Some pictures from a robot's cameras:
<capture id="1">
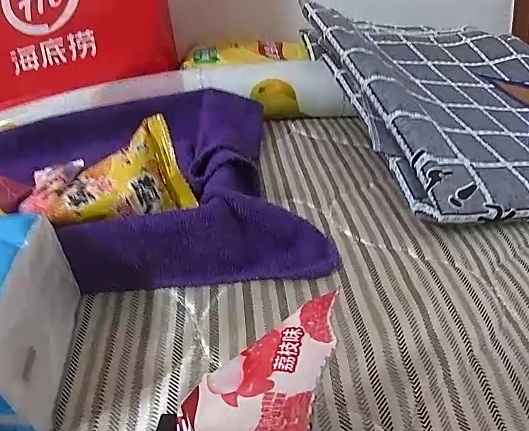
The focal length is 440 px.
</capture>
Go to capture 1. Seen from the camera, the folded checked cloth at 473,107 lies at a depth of 0.327 metres.
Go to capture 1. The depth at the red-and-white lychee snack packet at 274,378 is 0.094 metres.
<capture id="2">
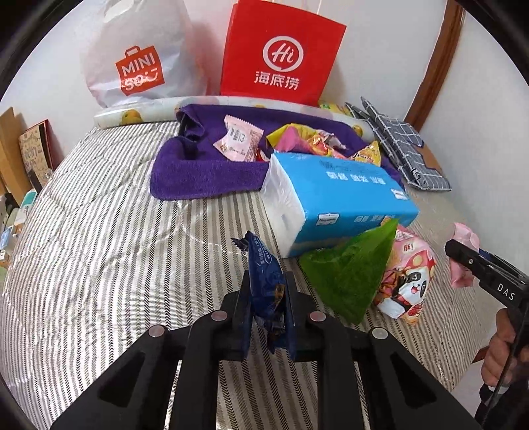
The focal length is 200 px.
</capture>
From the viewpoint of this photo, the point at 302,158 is 0.180 metres away.
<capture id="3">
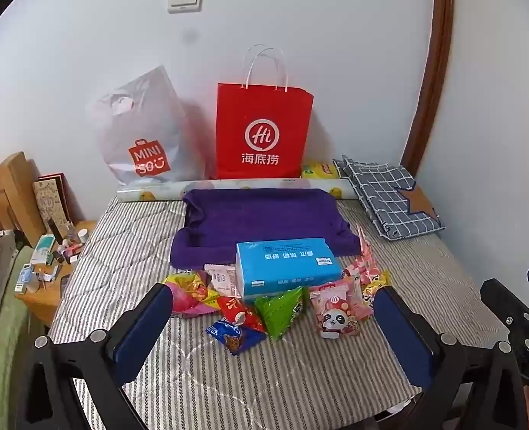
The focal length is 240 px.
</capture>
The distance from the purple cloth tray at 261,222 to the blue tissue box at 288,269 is 0.193 metres.
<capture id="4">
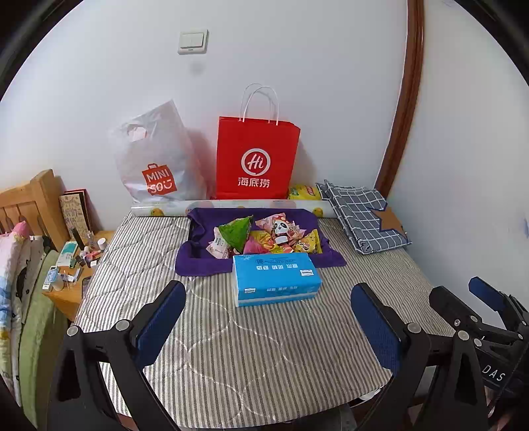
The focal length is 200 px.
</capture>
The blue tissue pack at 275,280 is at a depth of 0.344 metres.
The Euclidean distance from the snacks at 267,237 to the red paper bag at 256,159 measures 0.244 metres.
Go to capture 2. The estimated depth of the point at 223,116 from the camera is 0.323 metres.
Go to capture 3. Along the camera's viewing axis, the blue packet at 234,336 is 0.284 metres out.
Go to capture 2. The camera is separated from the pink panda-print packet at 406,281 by 0.135 metres.
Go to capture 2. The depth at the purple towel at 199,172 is 0.183 metres.
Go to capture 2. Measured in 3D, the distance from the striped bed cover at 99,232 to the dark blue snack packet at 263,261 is 0.165 metres.
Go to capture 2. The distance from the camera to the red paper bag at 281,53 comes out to 0.303 metres.
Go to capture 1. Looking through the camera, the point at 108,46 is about 0.385 metres away.
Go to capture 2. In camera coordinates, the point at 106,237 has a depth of 0.146 metres.
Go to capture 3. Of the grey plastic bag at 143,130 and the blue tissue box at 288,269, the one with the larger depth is the grey plastic bag.
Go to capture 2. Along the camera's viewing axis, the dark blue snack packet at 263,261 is 0.111 metres out.
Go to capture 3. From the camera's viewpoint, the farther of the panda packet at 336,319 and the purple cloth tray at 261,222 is the purple cloth tray.
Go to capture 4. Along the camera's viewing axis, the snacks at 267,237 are 0.459 metres out.
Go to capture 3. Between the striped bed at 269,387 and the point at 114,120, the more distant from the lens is the point at 114,120.
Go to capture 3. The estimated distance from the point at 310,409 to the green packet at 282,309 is 0.145 metres.
